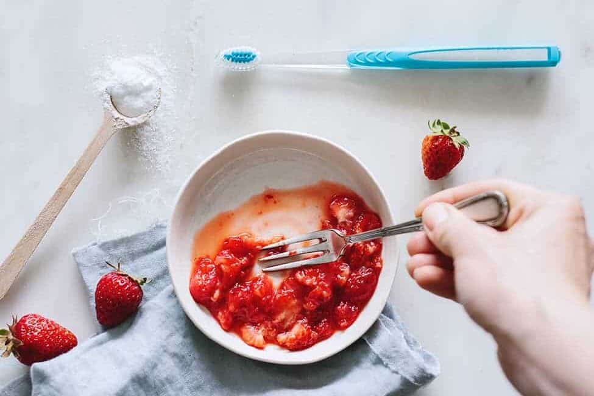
(1) Estimate depth: the metal fork. (Unit: mm) No need to be exact.
Solution: 554 millimeters.
(2) How far is the blue toothbrush handle located at column 414, row 62 from me, looking through this camera, in mm? No need to be exact.
Solution: The depth is 584 millimeters.
(3) What's the distance from my viewpoint to the bowl rim, in mm? No need to be exact.
Solution: Looks like 565 millimeters.
(4) Taking depth into account, what's the distance between the toothbrush located at column 397, row 58 and the bowl rim located at column 211, row 158, in mm? No need to be exact.
Solution: ~120 millimeters
(5) Estimate the true distance between the metal fork located at column 338, row 242 and the red strawberry located at column 117, row 297. (Unit: mm) No need to be exact.
Solution: Looks like 123 millimeters.
